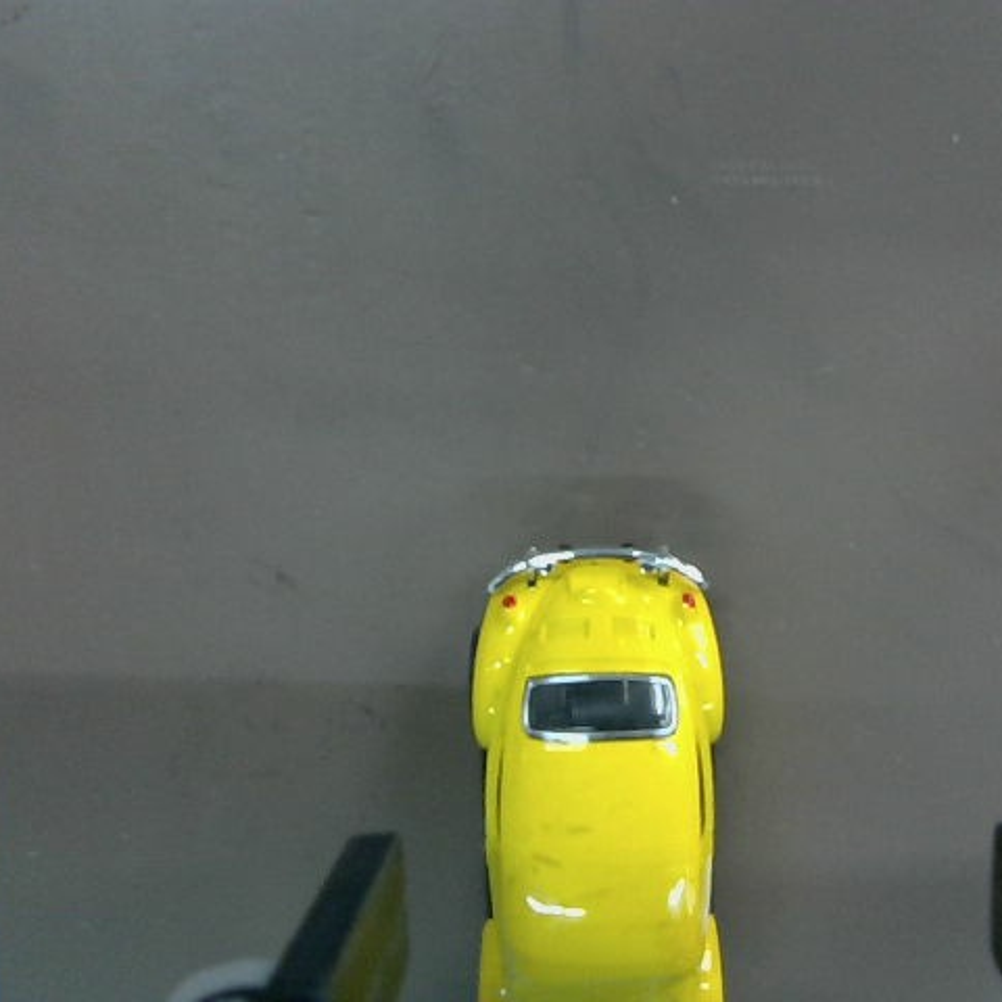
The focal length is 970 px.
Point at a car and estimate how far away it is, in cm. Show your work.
Pixel: (595, 658)
Opposite edges: (485, 774), (712, 774)
Apparent size = 712 - 485 = 227 px
Real size: about 4.1 cm
Distance from the camera = focal length * real size / apparent size = 970 * 4.1 / 227 = 17.5 cm
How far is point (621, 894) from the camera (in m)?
0.165
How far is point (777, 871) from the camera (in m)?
0.203
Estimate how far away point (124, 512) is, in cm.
18.8
